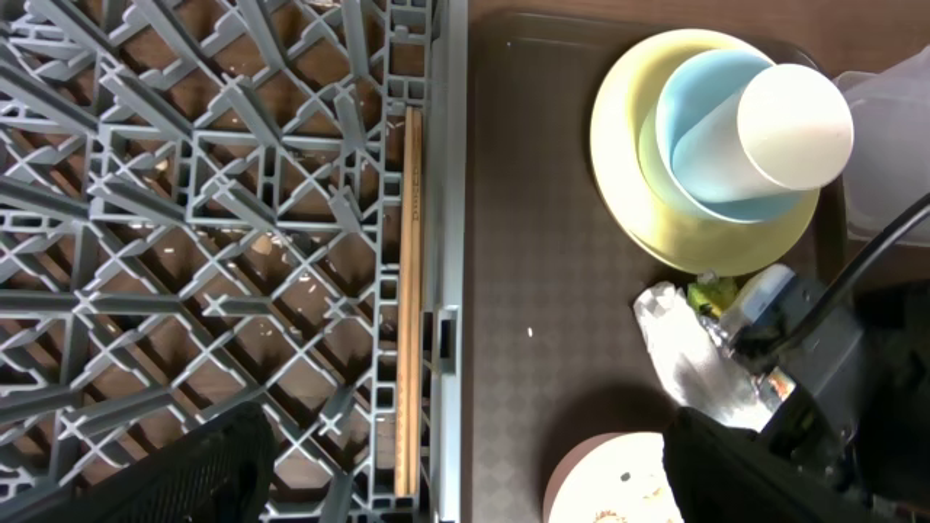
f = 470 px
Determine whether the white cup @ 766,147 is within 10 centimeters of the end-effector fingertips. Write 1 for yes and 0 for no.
0
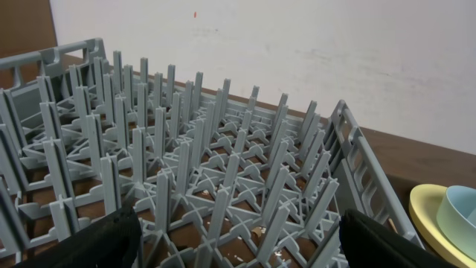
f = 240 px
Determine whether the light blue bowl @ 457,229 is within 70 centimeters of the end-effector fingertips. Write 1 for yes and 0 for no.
1
